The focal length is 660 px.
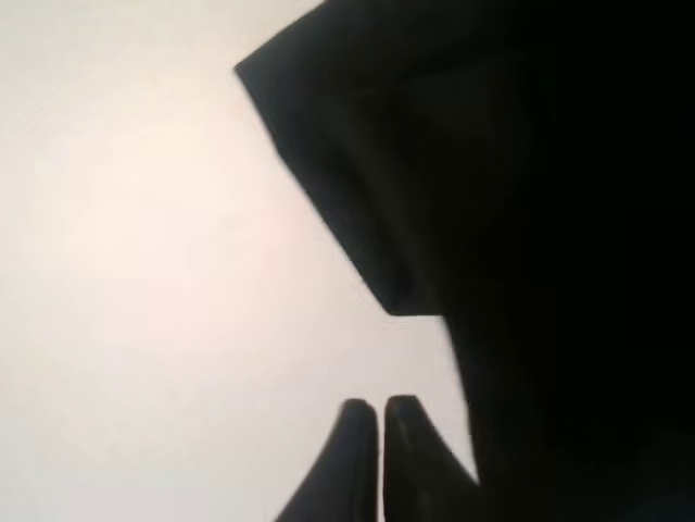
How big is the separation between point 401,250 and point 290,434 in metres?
0.087

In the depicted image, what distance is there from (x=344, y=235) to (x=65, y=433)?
0.163 m

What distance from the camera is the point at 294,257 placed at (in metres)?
0.224

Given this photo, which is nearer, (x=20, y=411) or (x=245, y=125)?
(x=245, y=125)

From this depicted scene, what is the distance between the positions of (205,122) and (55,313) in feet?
0.357

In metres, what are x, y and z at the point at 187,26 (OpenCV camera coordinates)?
(-0.050, -0.073, 0.209)

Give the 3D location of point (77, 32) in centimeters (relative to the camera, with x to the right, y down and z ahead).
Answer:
(-9.0, -7.5, 22.3)

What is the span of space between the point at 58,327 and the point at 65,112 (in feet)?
0.290

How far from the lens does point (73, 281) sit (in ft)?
0.852

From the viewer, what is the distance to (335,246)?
218 mm

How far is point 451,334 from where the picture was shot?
0.690 ft

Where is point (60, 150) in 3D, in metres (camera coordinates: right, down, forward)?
(-0.104, -0.039, 0.242)

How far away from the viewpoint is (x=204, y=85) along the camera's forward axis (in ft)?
0.703

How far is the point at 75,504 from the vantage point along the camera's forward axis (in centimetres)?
29.7

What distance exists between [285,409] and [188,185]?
8.8cm

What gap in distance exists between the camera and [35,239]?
0.849 feet

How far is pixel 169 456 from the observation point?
0.888ft

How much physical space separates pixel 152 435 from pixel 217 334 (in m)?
0.060

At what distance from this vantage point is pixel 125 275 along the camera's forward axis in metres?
0.250
